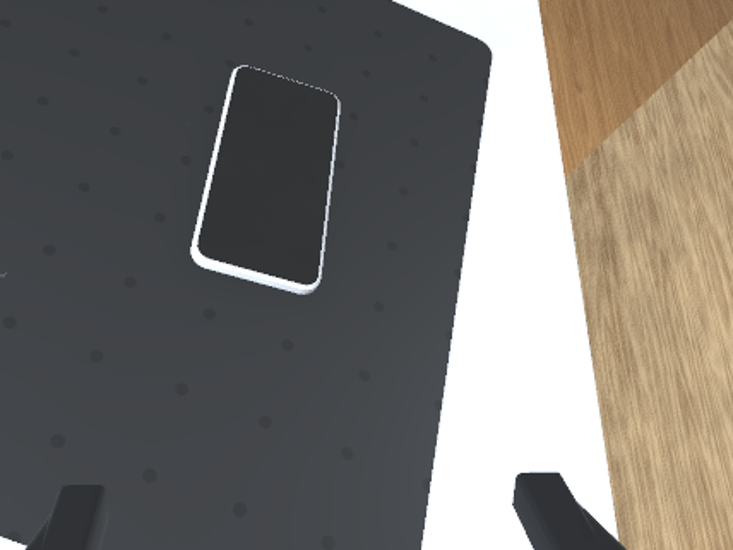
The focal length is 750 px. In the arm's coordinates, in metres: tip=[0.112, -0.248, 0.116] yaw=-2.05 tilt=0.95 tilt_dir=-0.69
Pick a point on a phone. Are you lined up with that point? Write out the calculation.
Phone: at (269, 182)
Where the gripper would land if it went straight down: below the image
Gap right in the image ≈ 0.046 m
Gap up in the image ≈ 0.206 m
Image right, in the arm's axes = (cos(yaw), sin(yaw)) = (cos(-2.05), sin(-2.05)) = (-0.461, -0.887)
Image up, in the arm's axes = (-sin(yaw), cos(yaw)) = (0.887, -0.461)
Move = gap right * image right + gap up * image up = 0.046 * (-0.461, -0.887) + 0.206 * (0.887, -0.461) = (0.162, -0.136) m
Target = tip + move = (0.112, -0.248) + (0.162, -0.136) = (0.274, -0.384) m
Distance to move = sqrt(0.162^2 + (-0.136)^2) = 0.212 m
Lined up (within 0.02 m)? 0.212 >= 0.02, so no
